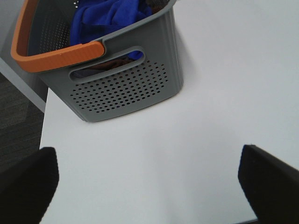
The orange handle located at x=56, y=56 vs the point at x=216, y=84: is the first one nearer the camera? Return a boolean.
True

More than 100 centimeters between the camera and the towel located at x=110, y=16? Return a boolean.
False

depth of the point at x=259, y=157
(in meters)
It's 0.103 meters away.

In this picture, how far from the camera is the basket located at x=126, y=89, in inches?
Around 16.0 inches.

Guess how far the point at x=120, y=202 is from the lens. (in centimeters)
The depth is 36.3 centimeters.

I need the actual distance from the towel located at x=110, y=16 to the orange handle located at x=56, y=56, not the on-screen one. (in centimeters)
Approximately 28.0 centimeters.

